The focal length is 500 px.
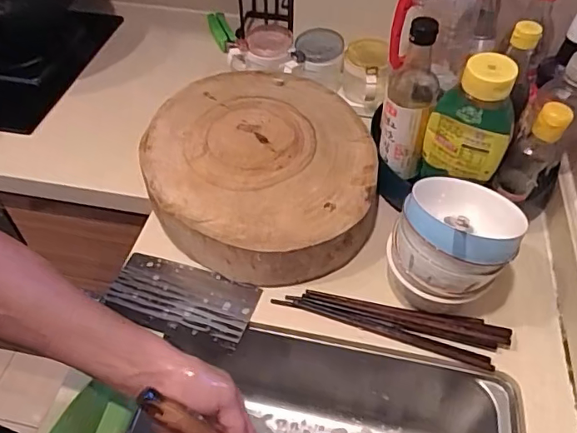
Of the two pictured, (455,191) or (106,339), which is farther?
(455,191)

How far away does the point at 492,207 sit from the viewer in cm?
57.8

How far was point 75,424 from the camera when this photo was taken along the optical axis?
0.507m

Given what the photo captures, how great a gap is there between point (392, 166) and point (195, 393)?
0.403 m

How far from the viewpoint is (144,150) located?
700 millimetres

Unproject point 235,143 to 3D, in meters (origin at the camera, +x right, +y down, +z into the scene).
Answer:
(-0.075, -0.103, 0.712)

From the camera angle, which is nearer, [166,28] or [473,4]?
[473,4]

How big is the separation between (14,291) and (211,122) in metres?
0.374

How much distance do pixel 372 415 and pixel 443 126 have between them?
1.369 feet

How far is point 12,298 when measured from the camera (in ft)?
1.476

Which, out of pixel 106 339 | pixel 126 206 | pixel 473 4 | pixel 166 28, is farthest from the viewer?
pixel 166 28

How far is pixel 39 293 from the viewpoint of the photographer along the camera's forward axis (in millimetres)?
461

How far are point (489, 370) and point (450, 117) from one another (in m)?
0.297

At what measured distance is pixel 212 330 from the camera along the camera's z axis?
2.026 feet

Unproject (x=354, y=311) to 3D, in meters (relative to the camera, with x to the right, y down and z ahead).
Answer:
(0.082, 0.119, 0.627)

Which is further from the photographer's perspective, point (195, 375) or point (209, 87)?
point (209, 87)

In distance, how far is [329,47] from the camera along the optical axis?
0.836m

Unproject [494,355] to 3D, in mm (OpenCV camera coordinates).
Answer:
(244, 164, 595)

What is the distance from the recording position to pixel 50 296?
464 mm

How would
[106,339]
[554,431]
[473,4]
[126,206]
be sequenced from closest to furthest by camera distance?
[106,339]
[554,431]
[473,4]
[126,206]

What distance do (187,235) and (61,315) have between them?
19.5 cm

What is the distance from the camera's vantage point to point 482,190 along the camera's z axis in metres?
0.590

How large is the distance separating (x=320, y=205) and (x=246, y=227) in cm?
10.0
